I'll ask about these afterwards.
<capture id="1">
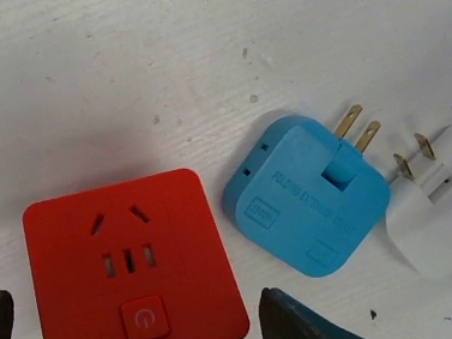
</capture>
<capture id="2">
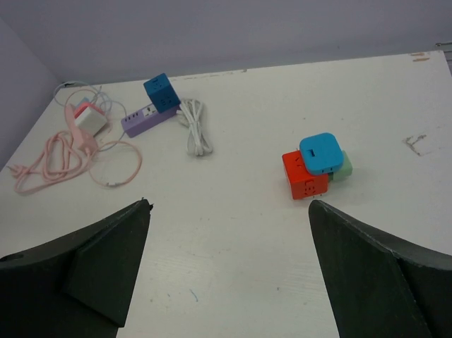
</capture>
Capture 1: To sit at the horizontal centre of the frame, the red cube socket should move right.
